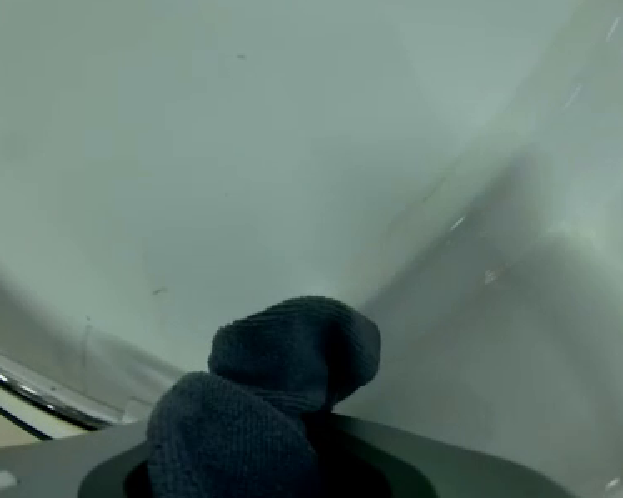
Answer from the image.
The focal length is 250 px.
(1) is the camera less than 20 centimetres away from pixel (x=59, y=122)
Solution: Yes.
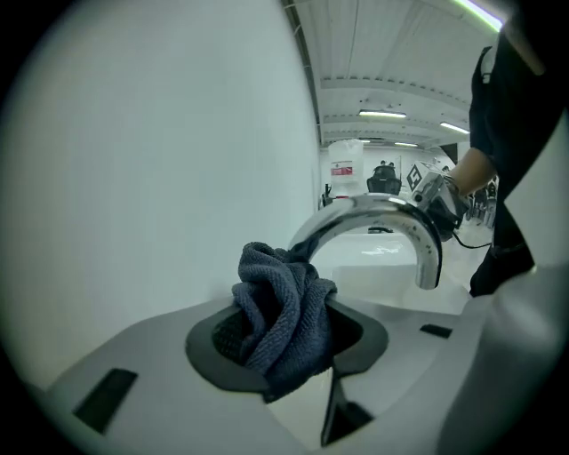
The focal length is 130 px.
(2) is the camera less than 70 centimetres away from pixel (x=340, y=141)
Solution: No.
